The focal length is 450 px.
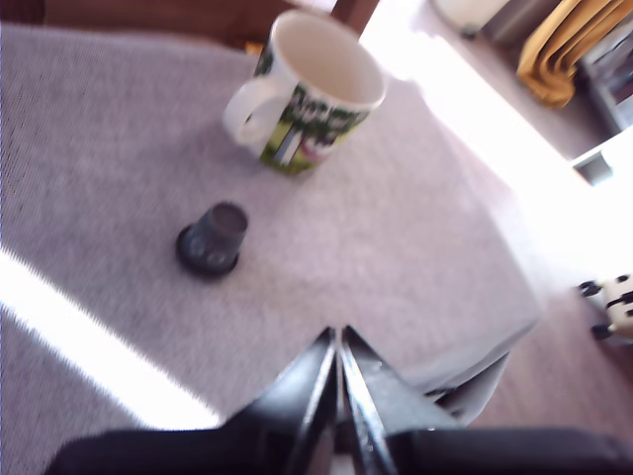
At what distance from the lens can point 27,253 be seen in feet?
0.73

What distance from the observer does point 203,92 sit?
328 millimetres

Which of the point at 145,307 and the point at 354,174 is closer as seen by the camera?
the point at 145,307

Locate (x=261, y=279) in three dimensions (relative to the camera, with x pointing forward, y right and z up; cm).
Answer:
(28.0, -3.7, -2.7)

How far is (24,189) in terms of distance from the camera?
9.28 inches

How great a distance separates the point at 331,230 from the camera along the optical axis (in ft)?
1.07

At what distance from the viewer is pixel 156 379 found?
22.6 cm

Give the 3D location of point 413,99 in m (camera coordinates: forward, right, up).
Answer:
(0.459, 0.096, 0.140)

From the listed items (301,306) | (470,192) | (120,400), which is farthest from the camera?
(470,192)

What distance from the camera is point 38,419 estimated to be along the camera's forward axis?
196 millimetres

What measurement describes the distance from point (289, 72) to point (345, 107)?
39 millimetres

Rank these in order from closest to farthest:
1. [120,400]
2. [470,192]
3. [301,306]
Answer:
[120,400]
[301,306]
[470,192]

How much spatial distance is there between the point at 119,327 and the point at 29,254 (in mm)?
56

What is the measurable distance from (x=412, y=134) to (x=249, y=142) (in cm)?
19.3

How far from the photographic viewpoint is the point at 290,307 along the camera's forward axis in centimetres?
28.0

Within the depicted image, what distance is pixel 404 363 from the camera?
30.3 centimetres

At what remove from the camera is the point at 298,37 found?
0.31 m

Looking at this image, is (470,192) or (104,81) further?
(470,192)

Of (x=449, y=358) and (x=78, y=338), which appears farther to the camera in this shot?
(x=449, y=358)

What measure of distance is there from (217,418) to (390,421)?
176 mm

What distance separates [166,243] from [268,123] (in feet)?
0.33

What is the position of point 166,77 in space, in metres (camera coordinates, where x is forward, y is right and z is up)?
(0.318, -0.108, 0.112)

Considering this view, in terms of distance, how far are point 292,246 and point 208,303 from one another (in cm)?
7.2
